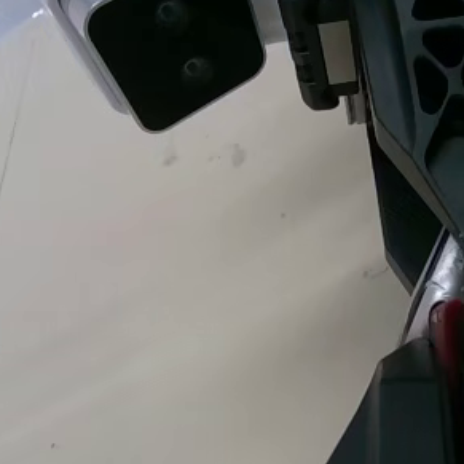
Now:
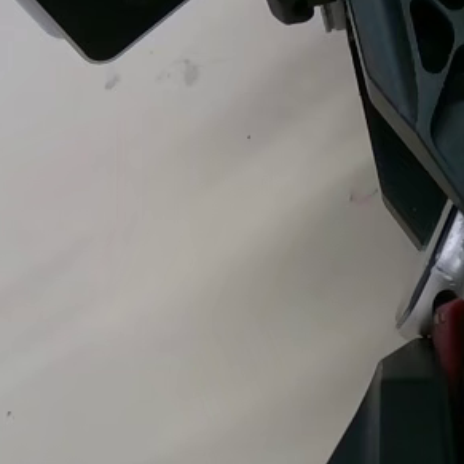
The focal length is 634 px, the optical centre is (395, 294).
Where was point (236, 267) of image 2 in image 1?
[261, 329]
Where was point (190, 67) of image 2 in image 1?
[236, 154]
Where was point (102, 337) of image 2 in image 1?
[140, 384]
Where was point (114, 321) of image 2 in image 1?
[151, 370]
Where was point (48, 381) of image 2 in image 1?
[89, 420]
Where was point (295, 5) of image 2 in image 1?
moved
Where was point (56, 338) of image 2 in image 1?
[99, 383]
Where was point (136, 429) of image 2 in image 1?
out of view
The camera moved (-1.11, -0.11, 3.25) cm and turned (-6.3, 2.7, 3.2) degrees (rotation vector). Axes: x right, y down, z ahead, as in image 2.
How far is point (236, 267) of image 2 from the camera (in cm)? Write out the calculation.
Match in image 1: (261, 329)
Lens distortion: small
Without the rotation = (261, 329) rotated by (6.3, -2.7, -3.2) degrees = (230, 268)
Shift in x = 230 − 236 = -6 px, too small to triangulate
Depth by eye ≈ 23.6 cm
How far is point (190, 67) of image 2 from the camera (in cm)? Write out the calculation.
Match in image 1: (236, 154)
Lens distortion: small
Without the rotation = (236, 154) rotated by (6.3, -2.7, -3.2) degrees = (188, 87)
Shift in y = 87 − 67 = 20 px
Pixels from centre = 87 − 294 = -207 px
Depth = (focal length × move down − pixels from centre × move ahead) ÷ shift = (634 × (-0.11) − (-207) × 3.25) ÷ 20 = (-69.74 − (-672.75)) ÷ 20 = 603.01 ÷ 20 = 30.2 cm
